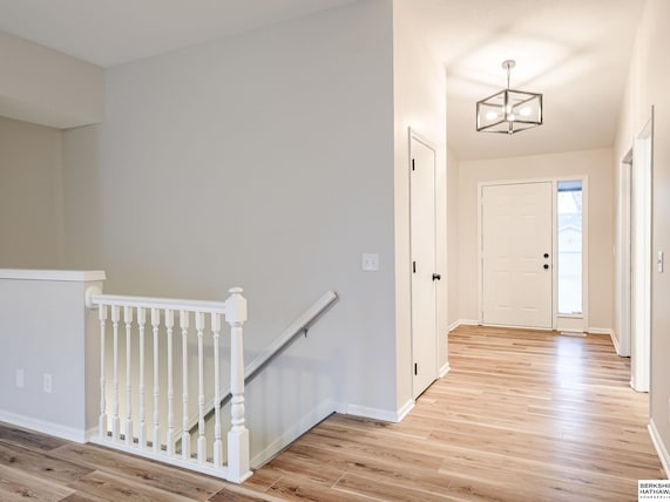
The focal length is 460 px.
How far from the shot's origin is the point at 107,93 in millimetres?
4553

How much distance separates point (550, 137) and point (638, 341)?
302cm

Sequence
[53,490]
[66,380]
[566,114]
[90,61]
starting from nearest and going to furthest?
[53,490]
[66,380]
[90,61]
[566,114]

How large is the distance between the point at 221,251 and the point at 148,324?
1.17 m

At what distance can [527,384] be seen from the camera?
3957 mm

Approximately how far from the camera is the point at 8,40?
3.85 meters

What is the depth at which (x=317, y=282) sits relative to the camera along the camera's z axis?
136 inches

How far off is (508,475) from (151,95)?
411 cm

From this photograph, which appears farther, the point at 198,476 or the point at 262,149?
the point at 262,149

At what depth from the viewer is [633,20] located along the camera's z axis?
345 centimetres

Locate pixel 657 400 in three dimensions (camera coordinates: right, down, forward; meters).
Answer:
(1.95, 0.91, 2.74)

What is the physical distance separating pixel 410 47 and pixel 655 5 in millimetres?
1577

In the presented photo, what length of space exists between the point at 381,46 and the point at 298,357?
7.66 ft

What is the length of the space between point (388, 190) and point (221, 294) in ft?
5.64

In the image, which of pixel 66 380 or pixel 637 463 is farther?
pixel 66 380

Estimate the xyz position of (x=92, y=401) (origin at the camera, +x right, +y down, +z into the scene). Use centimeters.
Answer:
(-154, 96, 297)

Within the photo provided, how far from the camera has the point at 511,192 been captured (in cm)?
652

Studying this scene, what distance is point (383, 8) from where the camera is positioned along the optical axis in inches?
125

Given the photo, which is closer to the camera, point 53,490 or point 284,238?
point 53,490

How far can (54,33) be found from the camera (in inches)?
151

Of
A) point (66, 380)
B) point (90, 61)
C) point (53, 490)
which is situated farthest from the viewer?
point (90, 61)

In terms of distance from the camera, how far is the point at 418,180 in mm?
3644

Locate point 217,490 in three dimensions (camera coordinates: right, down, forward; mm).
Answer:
(-587, 1202, 2329)
